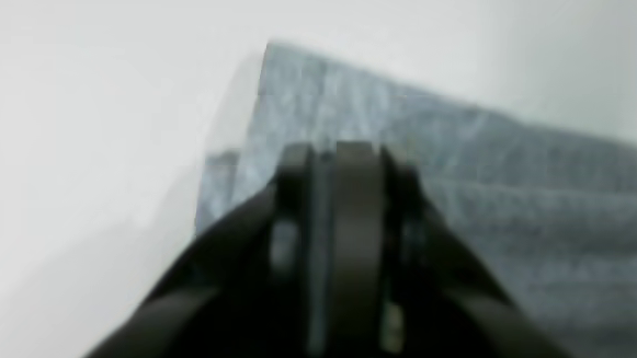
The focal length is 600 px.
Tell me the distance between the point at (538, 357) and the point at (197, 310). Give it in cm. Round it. 4 centimetres
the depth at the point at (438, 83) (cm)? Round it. 22 centimetres
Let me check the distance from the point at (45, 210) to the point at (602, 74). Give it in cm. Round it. 21 centimetres
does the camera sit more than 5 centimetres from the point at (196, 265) Yep
